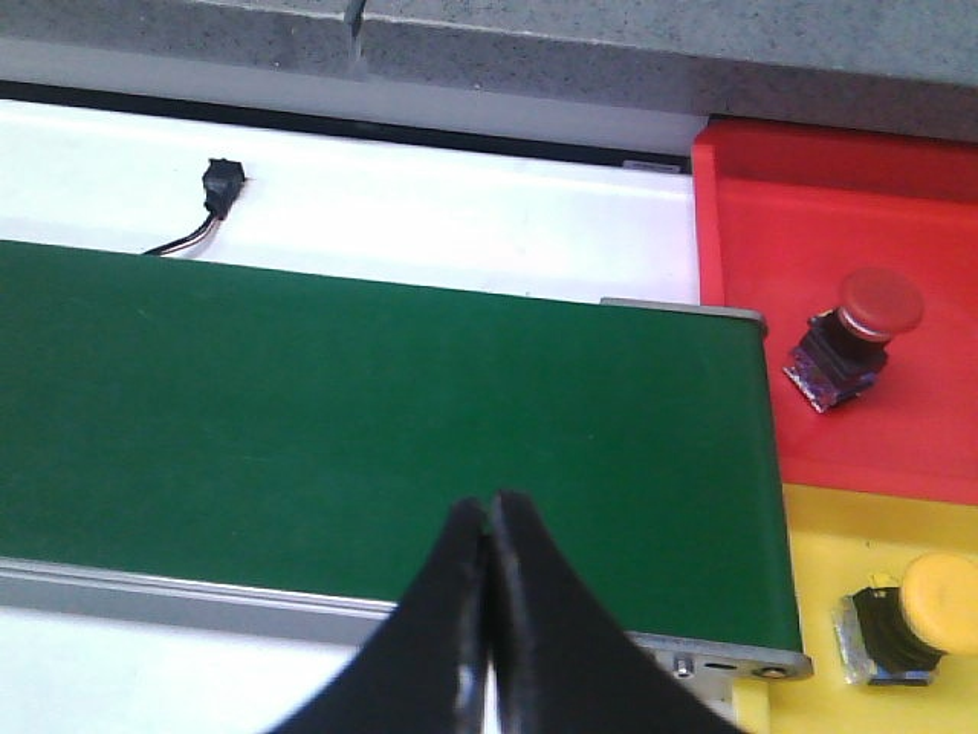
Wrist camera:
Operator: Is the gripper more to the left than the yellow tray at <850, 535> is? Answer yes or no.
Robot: yes
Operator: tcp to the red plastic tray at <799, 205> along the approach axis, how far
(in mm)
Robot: roughly 381 millimetres
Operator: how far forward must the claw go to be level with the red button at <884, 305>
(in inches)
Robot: roughly 8.8 inches
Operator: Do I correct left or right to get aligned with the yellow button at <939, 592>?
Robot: right
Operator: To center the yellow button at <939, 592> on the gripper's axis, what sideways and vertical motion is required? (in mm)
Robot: right 163 millimetres; down 107 millimetres
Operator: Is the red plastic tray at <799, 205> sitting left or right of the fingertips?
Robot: right
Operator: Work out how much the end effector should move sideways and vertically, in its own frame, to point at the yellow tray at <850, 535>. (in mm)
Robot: right 169 millimetres; down 134 millimetres
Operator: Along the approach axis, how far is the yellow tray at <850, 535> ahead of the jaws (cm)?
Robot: roughly 19.9 centimetres
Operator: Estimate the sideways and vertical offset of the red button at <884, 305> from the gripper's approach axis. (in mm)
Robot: right 179 millimetres; down 29 millimetres
